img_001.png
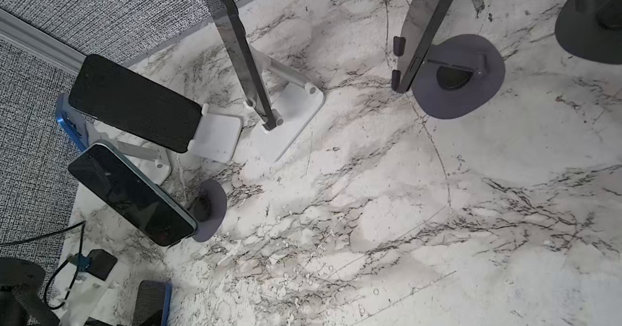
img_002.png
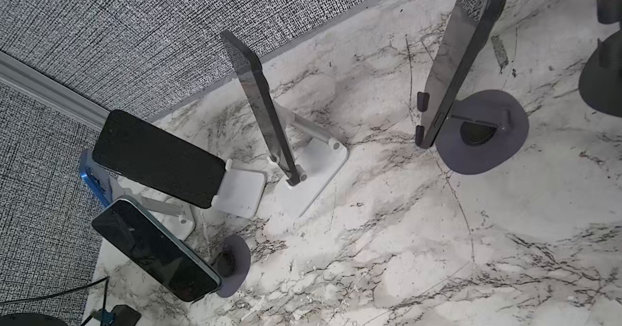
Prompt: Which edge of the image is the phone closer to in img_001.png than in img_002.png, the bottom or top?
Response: Top.

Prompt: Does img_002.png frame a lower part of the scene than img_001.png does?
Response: No.

